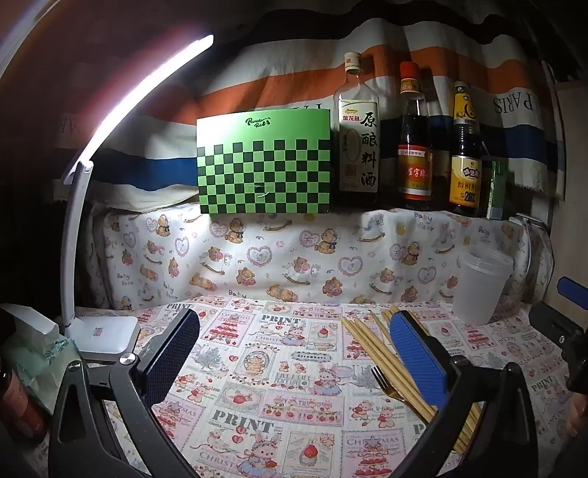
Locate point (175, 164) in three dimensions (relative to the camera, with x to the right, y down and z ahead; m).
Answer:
(-0.199, -0.137, 0.329)

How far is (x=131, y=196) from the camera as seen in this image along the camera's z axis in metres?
0.315

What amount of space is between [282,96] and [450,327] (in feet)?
1.545

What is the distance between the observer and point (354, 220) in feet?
1.000

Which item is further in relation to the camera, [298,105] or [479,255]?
[298,105]

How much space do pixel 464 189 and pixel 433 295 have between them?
0.624 ft

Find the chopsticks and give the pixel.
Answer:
(382,353)

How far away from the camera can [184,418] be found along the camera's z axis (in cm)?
14.1

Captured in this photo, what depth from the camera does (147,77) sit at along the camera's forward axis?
0.148m

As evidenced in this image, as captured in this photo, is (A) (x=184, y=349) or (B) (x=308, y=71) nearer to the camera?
(A) (x=184, y=349)

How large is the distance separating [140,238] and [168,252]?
0.067m

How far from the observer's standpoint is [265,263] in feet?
1.091

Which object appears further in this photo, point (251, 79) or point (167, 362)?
point (251, 79)

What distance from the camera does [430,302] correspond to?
0.328 metres

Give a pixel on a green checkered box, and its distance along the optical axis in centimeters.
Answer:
(265, 165), 26.7 centimeters

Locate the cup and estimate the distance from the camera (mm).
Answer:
[481,287], 232 mm

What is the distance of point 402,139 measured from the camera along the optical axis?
300 mm

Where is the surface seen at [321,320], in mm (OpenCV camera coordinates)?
(41, 106, 306)

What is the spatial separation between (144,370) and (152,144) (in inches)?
14.69

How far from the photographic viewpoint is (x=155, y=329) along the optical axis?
277mm

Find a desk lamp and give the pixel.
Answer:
(99, 331)

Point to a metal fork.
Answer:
(386, 384)
